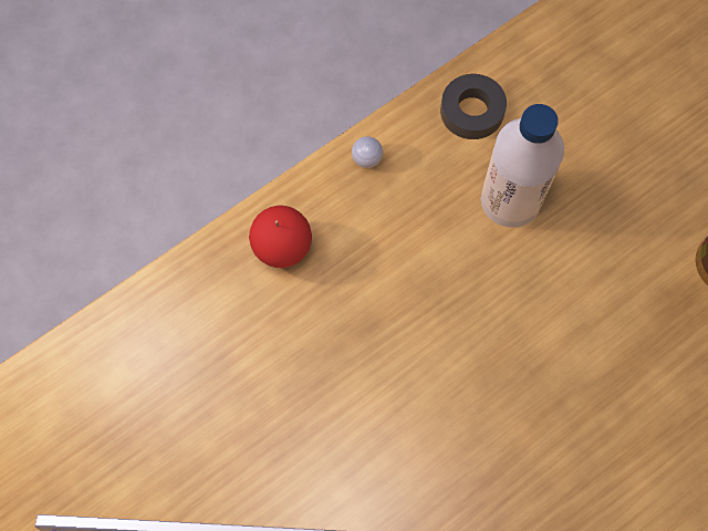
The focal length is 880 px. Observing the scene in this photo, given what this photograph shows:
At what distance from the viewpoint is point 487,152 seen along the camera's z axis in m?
0.90

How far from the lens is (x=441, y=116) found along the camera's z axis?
0.91 m

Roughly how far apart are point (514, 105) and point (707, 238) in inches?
9.16

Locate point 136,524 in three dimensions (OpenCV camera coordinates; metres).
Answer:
(-0.140, 0.168, 0.564)

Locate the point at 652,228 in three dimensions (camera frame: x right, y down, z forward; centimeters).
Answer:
(29.3, -3.6, 86.5)

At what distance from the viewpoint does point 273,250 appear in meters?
0.81

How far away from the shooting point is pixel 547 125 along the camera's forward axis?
2.373 feet

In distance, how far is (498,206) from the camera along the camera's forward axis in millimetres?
836

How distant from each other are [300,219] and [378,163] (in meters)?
0.11

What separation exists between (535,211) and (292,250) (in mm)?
238

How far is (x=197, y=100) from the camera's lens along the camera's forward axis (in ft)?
5.42

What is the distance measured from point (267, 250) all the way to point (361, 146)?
146 millimetres

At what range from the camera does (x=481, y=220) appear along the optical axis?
0.87m

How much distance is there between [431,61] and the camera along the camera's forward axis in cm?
166.9

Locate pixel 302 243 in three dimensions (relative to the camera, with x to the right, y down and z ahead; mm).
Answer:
(-48, -20, 823)

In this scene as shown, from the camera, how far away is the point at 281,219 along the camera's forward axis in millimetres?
818
